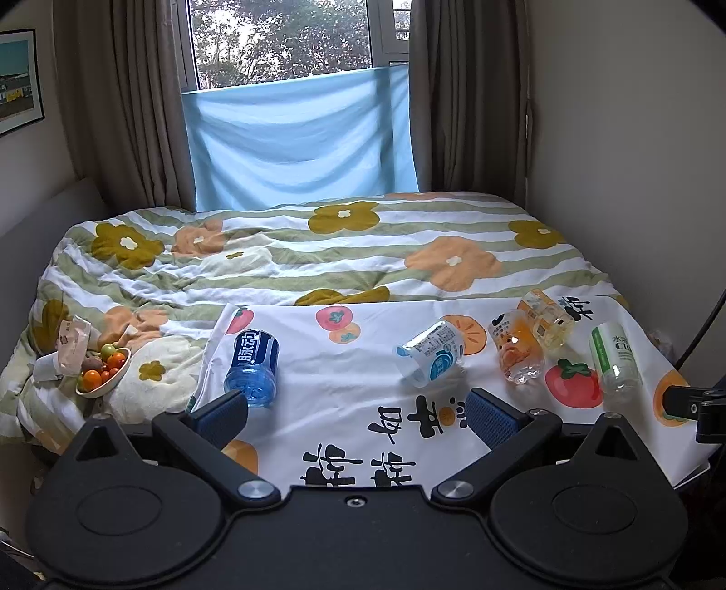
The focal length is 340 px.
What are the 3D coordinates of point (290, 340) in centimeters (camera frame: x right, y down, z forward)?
(-9.9, 3.8, 50.9)

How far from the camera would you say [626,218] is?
2.683 feet

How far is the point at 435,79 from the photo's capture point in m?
1.22

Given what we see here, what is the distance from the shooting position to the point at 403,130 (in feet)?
4.81

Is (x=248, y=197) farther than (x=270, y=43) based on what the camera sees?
Yes

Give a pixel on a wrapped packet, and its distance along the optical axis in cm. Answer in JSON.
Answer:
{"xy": [73, 345], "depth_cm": 67.4}

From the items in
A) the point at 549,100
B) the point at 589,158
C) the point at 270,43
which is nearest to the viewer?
the point at 589,158

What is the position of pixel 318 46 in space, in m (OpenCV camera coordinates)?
(-0.176, -1.267, 1.219)

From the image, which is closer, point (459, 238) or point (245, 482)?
point (245, 482)

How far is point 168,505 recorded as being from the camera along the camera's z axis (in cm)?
5.1

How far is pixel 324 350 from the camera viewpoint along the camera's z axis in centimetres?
48.7

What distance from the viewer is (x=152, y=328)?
2.818 ft

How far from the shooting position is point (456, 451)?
1.132ft

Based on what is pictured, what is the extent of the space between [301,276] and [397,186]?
95.4 centimetres

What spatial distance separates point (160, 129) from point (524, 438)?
171.7 centimetres

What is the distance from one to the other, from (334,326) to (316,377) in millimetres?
105

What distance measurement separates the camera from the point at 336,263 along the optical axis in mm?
1023

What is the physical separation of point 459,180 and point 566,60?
812 mm
